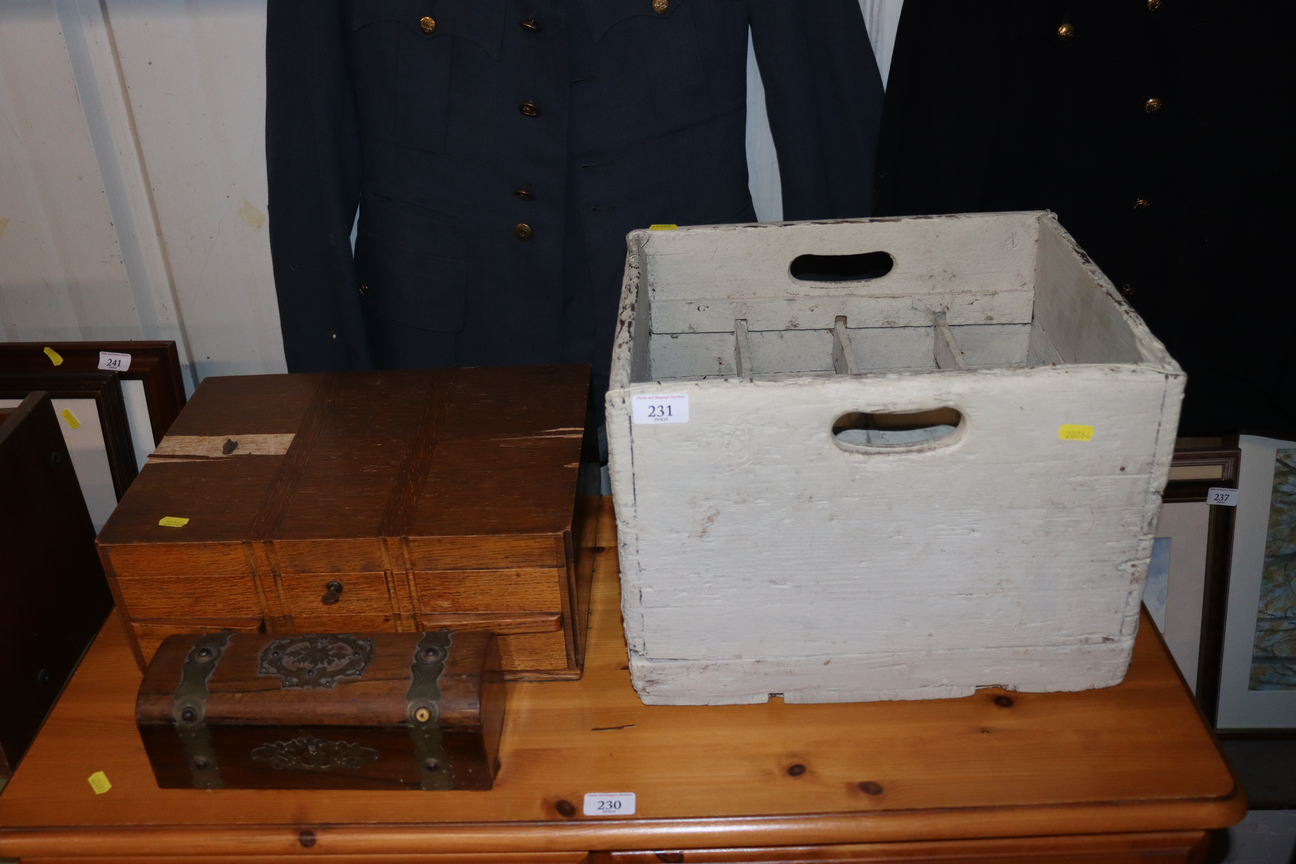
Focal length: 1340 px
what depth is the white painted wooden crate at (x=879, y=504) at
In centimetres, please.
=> 94 centimetres
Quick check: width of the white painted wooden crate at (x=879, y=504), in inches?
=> 16 inches
